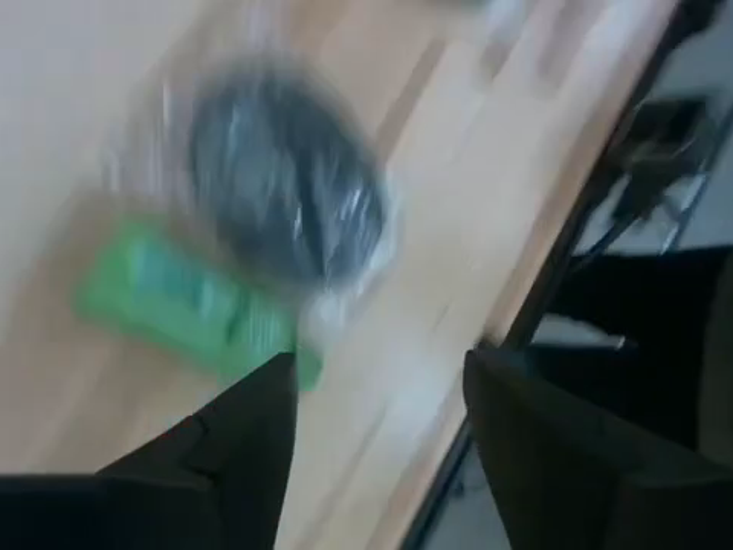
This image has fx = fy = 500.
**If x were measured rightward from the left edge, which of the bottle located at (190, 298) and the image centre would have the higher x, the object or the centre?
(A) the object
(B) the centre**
B

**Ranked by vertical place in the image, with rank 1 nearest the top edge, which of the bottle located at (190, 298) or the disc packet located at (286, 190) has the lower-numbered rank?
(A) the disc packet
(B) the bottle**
A

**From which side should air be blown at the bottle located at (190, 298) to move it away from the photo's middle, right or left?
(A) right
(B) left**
A

